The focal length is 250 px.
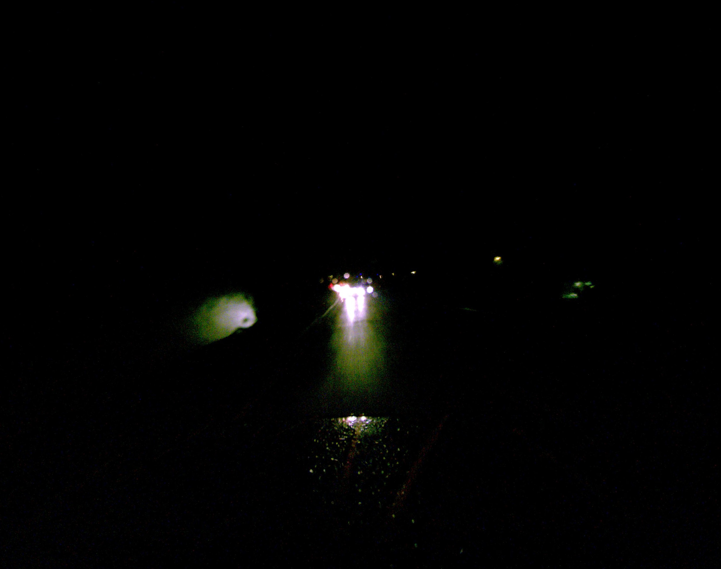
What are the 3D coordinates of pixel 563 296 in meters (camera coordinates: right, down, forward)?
(48.67, 2.16, 60.96)

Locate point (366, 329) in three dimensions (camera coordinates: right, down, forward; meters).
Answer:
(0.16, 1.56, 9.43)

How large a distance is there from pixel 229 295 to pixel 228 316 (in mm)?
662

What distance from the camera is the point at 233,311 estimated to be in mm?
8118

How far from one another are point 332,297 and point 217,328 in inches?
896

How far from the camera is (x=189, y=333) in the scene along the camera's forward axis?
18.3 ft

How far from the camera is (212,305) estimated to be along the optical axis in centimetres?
678

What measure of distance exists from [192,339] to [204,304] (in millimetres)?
1108

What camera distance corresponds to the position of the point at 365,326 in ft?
32.9

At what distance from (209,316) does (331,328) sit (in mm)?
4392

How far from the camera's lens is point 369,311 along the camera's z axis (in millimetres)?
15041

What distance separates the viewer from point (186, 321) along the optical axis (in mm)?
5488

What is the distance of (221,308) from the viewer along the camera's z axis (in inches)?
285

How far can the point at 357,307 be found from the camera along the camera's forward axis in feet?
59.1

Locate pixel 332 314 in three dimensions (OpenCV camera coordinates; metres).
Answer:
(-1.65, 1.54, 14.27)

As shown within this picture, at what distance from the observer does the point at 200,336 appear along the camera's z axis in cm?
597
